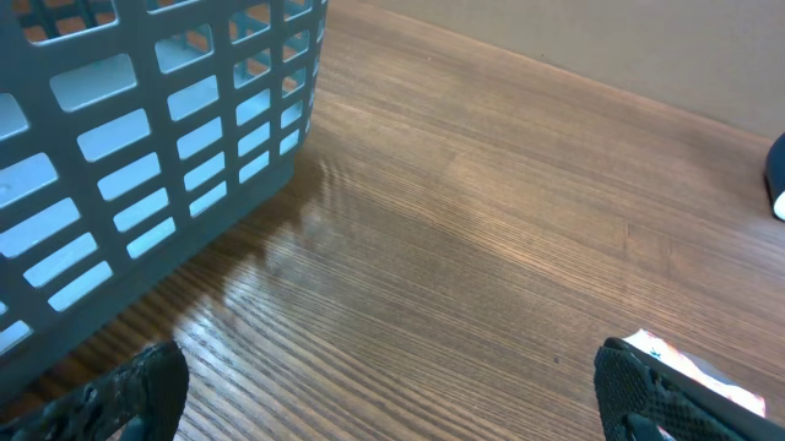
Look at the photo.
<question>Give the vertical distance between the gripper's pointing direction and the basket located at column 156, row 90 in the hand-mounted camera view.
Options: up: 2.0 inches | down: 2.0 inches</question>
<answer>up: 2.0 inches</answer>
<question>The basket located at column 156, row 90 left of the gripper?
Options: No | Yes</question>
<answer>Yes</answer>
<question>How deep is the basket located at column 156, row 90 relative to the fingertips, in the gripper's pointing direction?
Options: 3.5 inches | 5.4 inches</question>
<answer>3.5 inches</answer>
